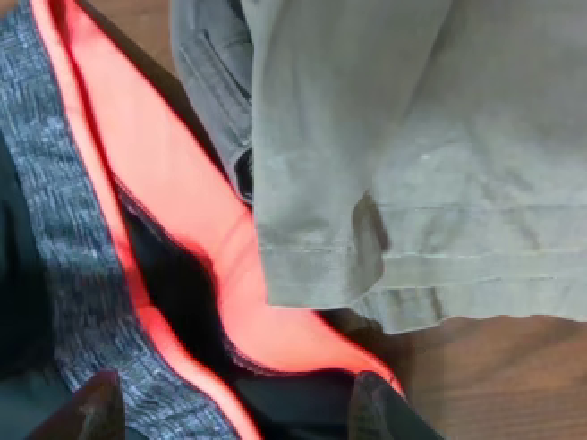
(1) Give me the range from the camera to the spot at (194, 424). Use a full sentence.
Solution: Relative to the camera, the spot at (194, 424) sits at a depth of 9.6 inches.
(2) Depth estimate for the spot at (213, 403), please. Use a full sentence.
Solution: The depth of the spot at (213, 403) is 9.5 inches.
(3) How far is the spot at (405, 158) from me, looking through this camera? Use a full sentence.
Solution: In camera coordinates, the spot at (405, 158) has a depth of 7.8 inches.
(4) What's the spatial distance between the spot at (208, 59) and the spot at (194, 424)? Use a full sentence.
Solution: distance from the spot at (208, 59) to the spot at (194, 424) is roughly 5.9 inches
(5) From the camera's point of view, which is nearer: the spot at (262, 167) or the spot at (95, 129)? Use a full sentence.
Solution: The spot at (262, 167) and the spot at (95, 129) differ in depth, and the closer of them is the spot at (262, 167).
(6) which is deeper the spot at (208, 59) or the spot at (510, 331)
Use a full sentence.
Solution: Seen from the camera, of the spot at (208, 59) and the spot at (510, 331) the further one is the spot at (510, 331).
(7) distance from the spot at (95, 129) to the spot at (213, 403)? Use a full sentence.
Solution: A straight line from the spot at (95, 129) to the spot at (213, 403) would be 5.3 inches long.
